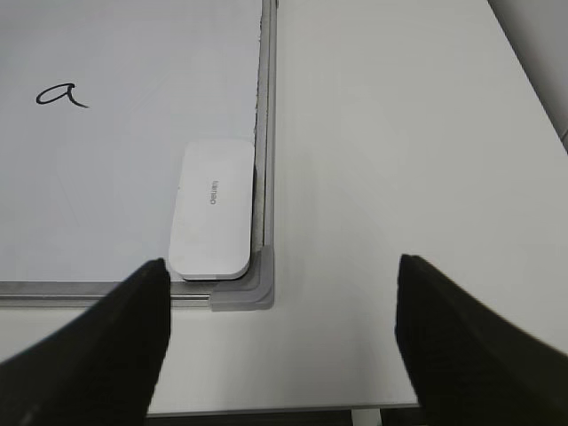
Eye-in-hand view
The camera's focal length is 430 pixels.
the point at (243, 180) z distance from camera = 37.8 cm
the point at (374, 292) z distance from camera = 33.8 cm
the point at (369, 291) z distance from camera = 33.9 cm
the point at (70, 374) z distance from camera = 6.9 cm
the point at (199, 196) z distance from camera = 37.2 cm
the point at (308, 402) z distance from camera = 29.5 cm
